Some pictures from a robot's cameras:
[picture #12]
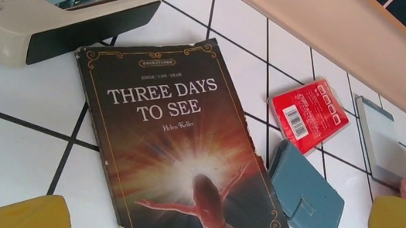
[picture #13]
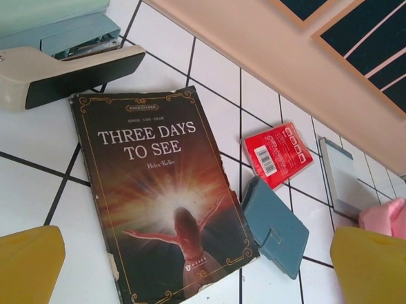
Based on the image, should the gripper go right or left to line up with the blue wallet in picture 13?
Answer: right
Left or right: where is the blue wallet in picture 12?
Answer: right
